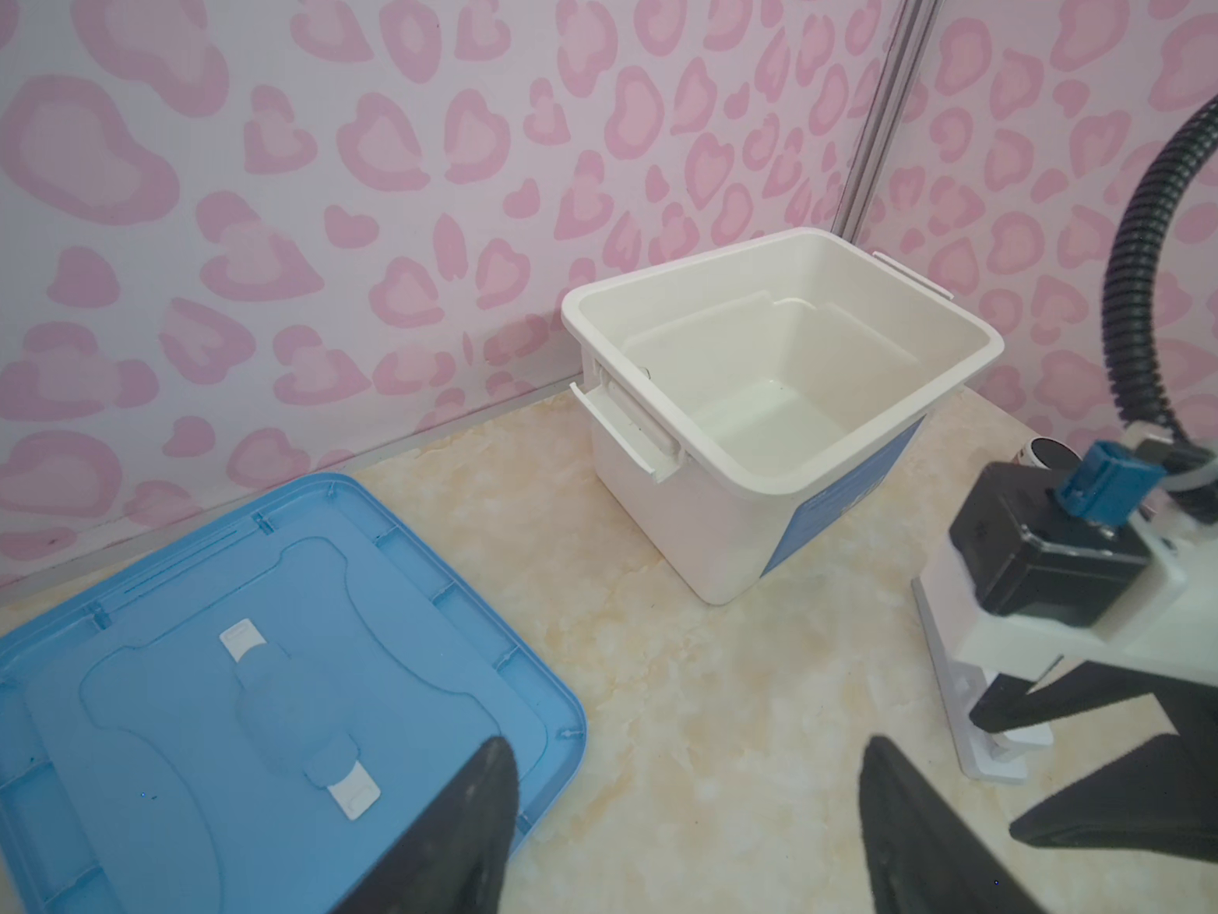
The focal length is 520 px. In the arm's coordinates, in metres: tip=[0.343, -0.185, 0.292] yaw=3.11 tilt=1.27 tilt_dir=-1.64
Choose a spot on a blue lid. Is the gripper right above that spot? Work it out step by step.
Blue lid: at (201, 787)
Going straight down, the gripper lands: below the picture
Offset right in the picture ≈ -0.246 m
Offset up in the picture ≈ 0.067 m
Picture right, in the arm's axes = (cos(yaw), sin(yaw)) = (cos(3.11), sin(3.11)) = (-1.000, 0.032)
Picture up, in the arm's axes = (-sin(yaw), cos(yaw)) = (-0.032, -1.000)
Move = offset right * picture right + offset up * picture up = -0.246 * (-1.000, 0.032) + 0.067 * (-0.032, -1.000) = (0.244, -0.075) m
New position = tip + move = (0.343, -0.185) + (0.244, -0.075) = (0.587, -0.260) m
Length of the move = sqrt(0.244^2 + (-0.075)^2) = 0.255 m
Lined up (within 0.02 m)? 0.255 >= 0.02, so no
